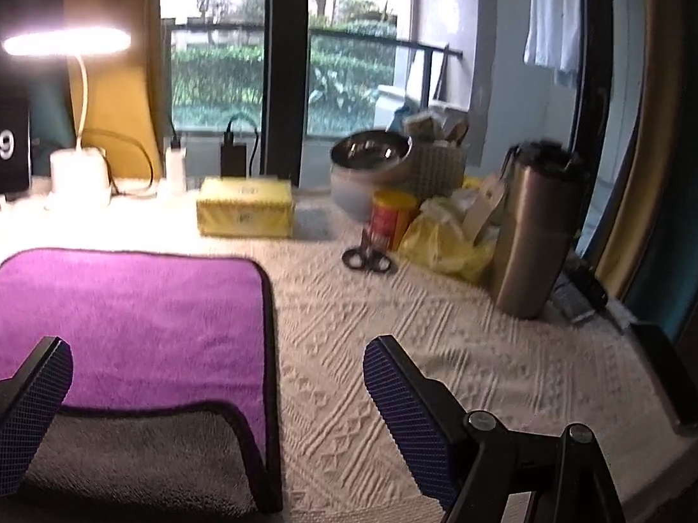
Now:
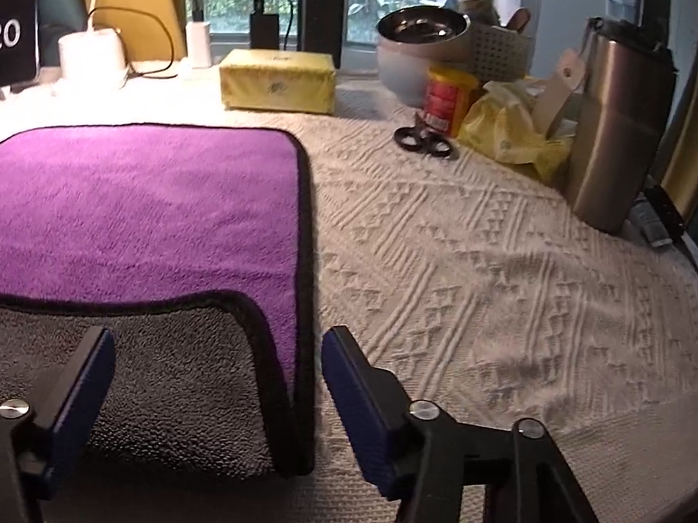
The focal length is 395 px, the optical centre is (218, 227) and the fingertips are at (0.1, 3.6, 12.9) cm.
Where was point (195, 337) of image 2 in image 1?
[198, 431]
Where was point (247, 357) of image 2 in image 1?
[234, 443]
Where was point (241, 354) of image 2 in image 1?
[230, 441]
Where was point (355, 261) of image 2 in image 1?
[307, 370]
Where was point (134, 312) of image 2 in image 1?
[151, 415]
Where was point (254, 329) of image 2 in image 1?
[237, 424]
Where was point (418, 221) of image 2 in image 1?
[358, 334]
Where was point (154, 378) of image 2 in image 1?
[173, 459]
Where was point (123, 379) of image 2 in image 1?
[152, 460]
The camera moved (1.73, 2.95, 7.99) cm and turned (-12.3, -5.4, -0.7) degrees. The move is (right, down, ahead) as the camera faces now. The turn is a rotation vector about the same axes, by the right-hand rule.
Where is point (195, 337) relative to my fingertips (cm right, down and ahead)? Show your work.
Same point in image 1: (198, 431)
Lens distortion: too large to triangulate
Depth ~ 15.7 cm
Right of the camera = (x - centre x) * depth / focal length = (195 - 218) * 15.7 / 395 = -0.9 cm
Down from the camera = (y - centre y) * depth / focal length = (337 - 227) * 15.7 / 395 = 4.4 cm
Offset = (right, down, depth) - fingertips = (-0.9, 4.4, 15.7) - (0.1, 3.6, 12.9) = (-1.0, 0.8, 2.8) cm
Is that point where the fingertips would close? no
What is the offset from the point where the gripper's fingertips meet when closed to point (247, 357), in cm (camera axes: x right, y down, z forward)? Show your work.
Same point in image 1: (234, 443)
Lens distortion: large, but it mostly cancels out here
Without the rotation = (234, 443) rotated by (12.3, 5.4, 0.7) degrees = (267, 345)
Parallax in x = 267 - 247 = 20 px
Pixels from centre = 267 - 218 = 49 px
Depth = (focal length * move right - pixels from centre * move ahead) / parallax = (395 * 1.73 - 49 * 7.99) / 20 = (683.35 - 391.51) / 20 = 291.84 / 20 = 14.6 cm
Right of the camera ~ 1.1 cm
Down from the camera ~ 5.0 cm
Offset = (right, down, depth) - fingertips = (1.1, 5.0, 14.6) - (0.1, 3.6, 12.9) = (1.0, 1.4, 1.7) cm
Is that point where the fingertips would close? maybe
